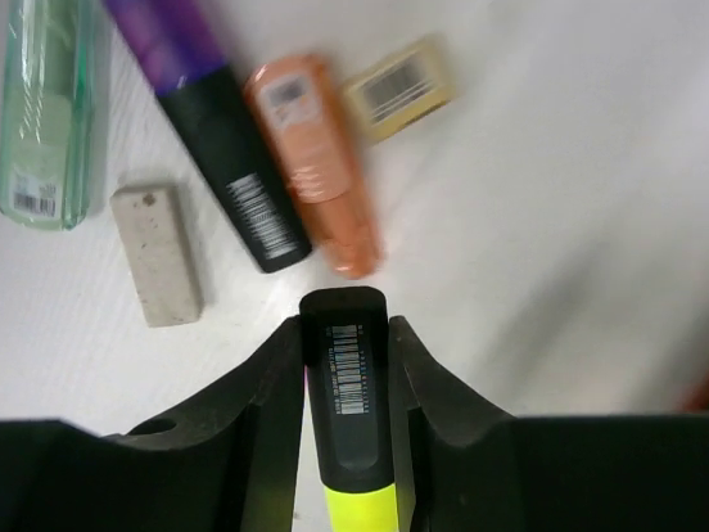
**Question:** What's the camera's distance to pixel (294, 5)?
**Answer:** 0.166 m

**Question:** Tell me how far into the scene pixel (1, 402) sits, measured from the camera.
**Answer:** 0.224 m

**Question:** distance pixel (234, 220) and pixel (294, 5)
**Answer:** 0.075 m

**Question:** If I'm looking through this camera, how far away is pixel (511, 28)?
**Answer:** 0.174 m

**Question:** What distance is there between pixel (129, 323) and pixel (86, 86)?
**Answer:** 0.094 m

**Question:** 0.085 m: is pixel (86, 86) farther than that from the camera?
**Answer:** Yes

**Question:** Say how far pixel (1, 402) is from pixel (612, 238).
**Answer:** 0.273 m

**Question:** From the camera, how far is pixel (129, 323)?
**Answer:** 0.212 m

